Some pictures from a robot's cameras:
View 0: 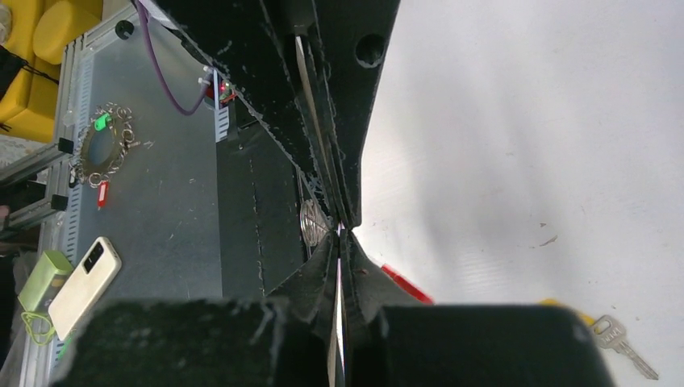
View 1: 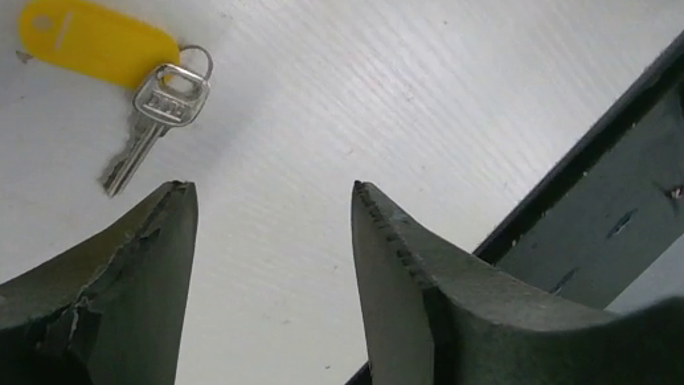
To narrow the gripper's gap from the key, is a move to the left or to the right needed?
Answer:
Left.
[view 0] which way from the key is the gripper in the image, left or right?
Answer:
Left.
